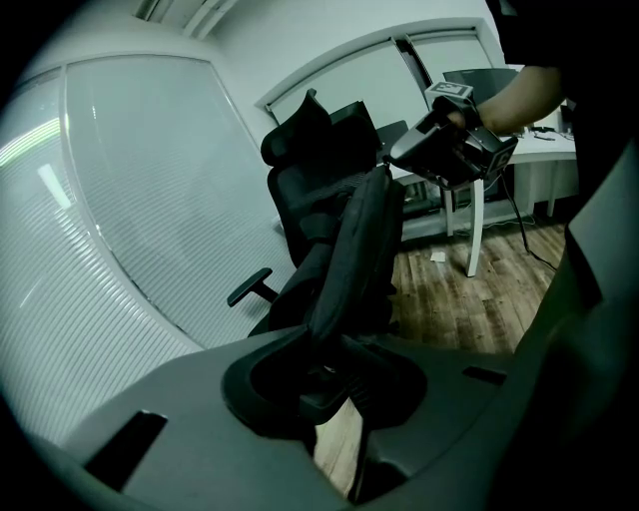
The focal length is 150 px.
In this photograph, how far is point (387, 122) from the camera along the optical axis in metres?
1.048

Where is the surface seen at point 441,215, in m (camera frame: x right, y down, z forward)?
(1.281, -0.399, 1.314)

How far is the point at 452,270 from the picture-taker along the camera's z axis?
94.8 centimetres

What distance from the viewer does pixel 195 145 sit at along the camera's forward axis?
64.4cm

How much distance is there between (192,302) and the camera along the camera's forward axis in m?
0.578

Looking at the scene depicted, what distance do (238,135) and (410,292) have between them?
1.820 m

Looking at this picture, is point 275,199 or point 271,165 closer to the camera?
point 271,165

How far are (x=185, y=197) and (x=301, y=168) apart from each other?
638mm

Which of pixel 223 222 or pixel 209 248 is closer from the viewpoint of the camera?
pixel 209 248

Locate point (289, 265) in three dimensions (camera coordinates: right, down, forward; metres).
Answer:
(-0.251, 0.106, 1.212)

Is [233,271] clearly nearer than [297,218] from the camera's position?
No

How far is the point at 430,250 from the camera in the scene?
4.080 feet

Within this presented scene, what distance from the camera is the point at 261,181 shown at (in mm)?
1095

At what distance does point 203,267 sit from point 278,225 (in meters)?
0.653

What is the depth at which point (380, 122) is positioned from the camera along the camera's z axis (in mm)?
1067

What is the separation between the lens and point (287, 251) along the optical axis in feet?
4.016

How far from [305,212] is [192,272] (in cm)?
62.1
